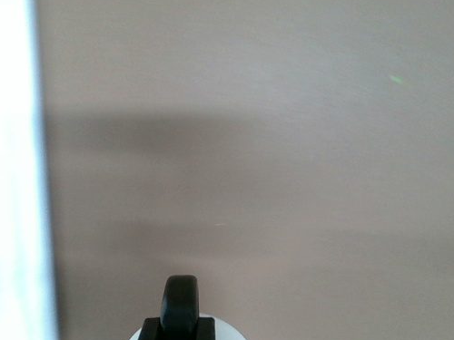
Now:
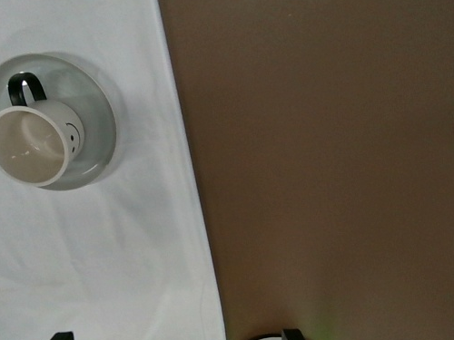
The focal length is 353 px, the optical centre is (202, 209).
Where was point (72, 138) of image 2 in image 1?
out of view
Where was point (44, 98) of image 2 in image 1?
out of view
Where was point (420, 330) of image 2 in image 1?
out of view
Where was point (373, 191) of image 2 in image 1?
out of view
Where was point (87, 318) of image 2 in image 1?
out of view
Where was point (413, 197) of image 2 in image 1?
out of view
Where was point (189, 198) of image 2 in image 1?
out of view
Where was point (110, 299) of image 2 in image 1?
out of view
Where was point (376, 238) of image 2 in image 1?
out of view
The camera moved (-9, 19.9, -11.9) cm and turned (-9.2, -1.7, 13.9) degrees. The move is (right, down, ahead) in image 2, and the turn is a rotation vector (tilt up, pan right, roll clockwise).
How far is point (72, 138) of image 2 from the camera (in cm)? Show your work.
Match in image 1: out of view, so can't triangulate
Depth ≈ 43.3 cm
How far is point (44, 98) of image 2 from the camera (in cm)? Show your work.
Match in image 1: out of view, so can't triangulate
Depth ≈ 45.5 cm
